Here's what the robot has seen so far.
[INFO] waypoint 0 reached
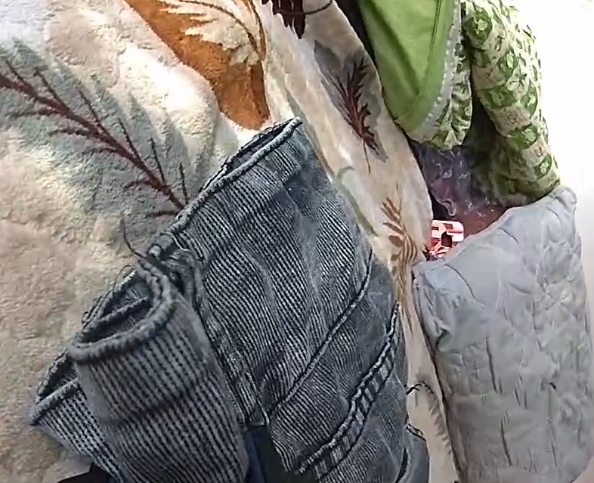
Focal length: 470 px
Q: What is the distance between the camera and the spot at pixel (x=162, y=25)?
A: Approx. 7.1 in
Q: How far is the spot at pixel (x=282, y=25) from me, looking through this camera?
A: Approx. 14.2 in
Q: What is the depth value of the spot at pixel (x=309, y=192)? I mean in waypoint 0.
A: Approx. 6.6 in
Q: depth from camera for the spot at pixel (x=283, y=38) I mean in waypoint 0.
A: Approx. 13.6 in
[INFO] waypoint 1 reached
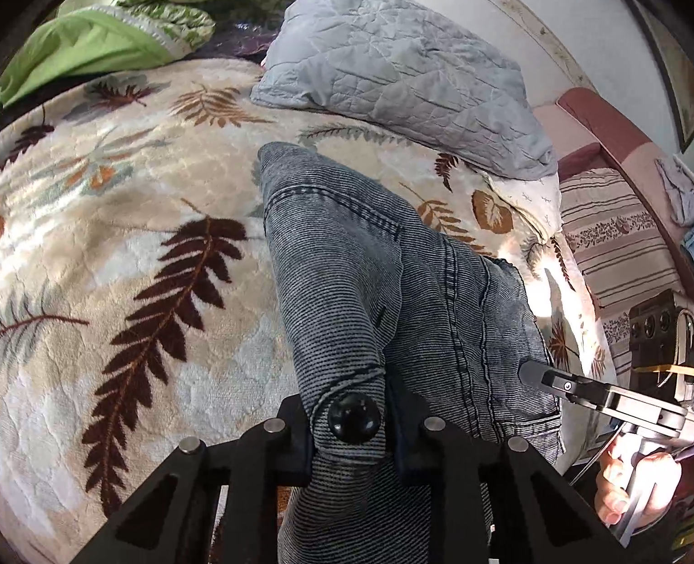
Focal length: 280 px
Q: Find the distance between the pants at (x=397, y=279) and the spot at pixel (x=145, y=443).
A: Approx. 6.3 in
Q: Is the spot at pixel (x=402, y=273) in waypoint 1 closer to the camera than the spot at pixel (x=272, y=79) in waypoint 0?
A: Yes
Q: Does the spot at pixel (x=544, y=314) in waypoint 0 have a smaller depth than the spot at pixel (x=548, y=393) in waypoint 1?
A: No
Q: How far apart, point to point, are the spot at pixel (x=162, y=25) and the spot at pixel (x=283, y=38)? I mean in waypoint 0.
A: Approx. 7.2 in
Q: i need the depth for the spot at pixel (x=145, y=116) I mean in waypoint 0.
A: Approx. 6.2 in
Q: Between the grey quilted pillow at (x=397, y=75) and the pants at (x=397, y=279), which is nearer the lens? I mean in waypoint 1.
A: The pants
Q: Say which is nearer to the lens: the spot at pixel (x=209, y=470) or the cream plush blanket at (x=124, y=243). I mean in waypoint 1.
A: The spot at pixel (x=209, y=470)
